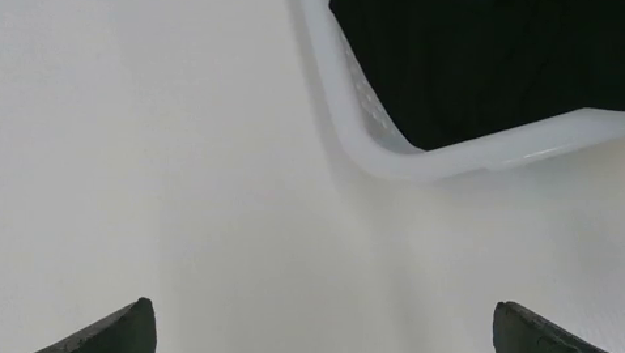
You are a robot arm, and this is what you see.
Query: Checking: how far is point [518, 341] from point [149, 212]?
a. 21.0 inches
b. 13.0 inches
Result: b
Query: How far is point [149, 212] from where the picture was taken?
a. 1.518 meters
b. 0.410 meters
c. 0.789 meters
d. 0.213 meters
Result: b
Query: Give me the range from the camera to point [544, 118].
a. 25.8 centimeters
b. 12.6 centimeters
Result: a
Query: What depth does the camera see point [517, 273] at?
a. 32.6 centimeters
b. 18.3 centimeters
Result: a
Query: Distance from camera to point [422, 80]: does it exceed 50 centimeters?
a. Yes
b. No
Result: b
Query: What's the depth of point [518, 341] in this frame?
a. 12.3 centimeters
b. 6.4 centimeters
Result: a
